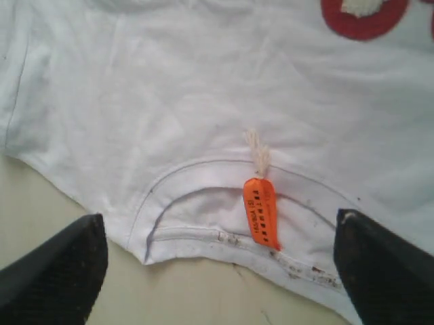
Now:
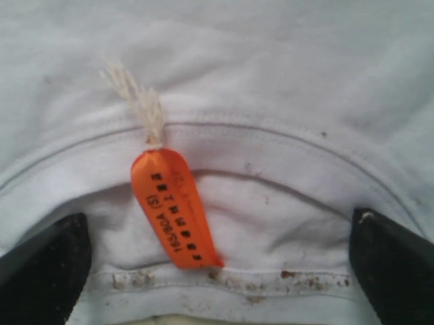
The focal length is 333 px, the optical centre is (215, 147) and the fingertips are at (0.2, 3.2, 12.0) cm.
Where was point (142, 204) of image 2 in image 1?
[244, 203]
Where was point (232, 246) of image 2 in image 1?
[287, 241]
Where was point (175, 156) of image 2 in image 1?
[269, 184]
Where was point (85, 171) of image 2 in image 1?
[221, 175]
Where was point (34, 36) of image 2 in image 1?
[218, 104]
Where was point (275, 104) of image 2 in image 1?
[333, 173]
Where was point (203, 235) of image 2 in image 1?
[272, 229]
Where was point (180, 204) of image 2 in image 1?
[264, 208]
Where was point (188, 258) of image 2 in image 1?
[261, 238]
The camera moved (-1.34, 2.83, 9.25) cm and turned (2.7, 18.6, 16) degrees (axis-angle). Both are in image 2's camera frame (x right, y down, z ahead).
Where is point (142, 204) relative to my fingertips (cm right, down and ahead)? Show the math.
Same point in image 1: (244, 203)
Lens distortion: small
Without the rotation = (244, 203) rotated by (-2.7, -18.6, -16) degrees = (153, 225)
Shift in y = 225 - 204 = 21 px
Pixels from centre = 225 - 147 = 78 px
Depth = (focal length × move down - pixels from centre × move ahead) / shift = (333 × 2.83 - 78 × 9.25) / 21 = (942.39 - 721.5) / 21 = 220.89 / 21 = 10.5 cm
Right of the camera = (x - centre x) × depth / focal length = (142 - 215) × 10.5 / 333 = -2.3 cm
Down from the camera = (y - centre y) × depth / focal length = (204 - 147) × 10.5 / 333 = 1.8 cm
From the fingertips = (right, down, depth) - fingertips = (-2.3, 1.8, 10.5) - (0.2, 3.2, 12.0) = (-2.5, -1.4, -1.5) cm
Is that point where the fingertips would close? maybe
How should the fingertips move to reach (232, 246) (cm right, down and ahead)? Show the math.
Same point in image 1: (287, 241)
Lens distortion: small
Without the rotation = (287, 241) rotated by (-2.7, -18.6, -16) degrees = (204, 247)
Shift in x = 204 - 232 = -28 px
Pixels from centre = 204 - 215 = -11 px
Depth = (focal length × move right - pixels from centre × move ahead) / shift = (333 × (-1.34) - (-11) × 9.25) / (-28) = (-446.22 - (-101.75)) / (-28) = -344.47 / (-28) = 12.3 cm
Right of the camera = (x - centre x) × depth / focal length = (232 - 215) × 12.3 / 333 = 0.6 cm
Down from the camera = (y - centre y) × depth / focal length = (246 - 147) × 12.3 / 333 = 3.7 cm
From the fingertips = (right, down, depth) - fingertips = (0.6, 3.7, 12.3) - (0.2, 3.2, 12.0) = (0.4, 0.5, 0.3) cm
Is that point where the fingertips would close? yes
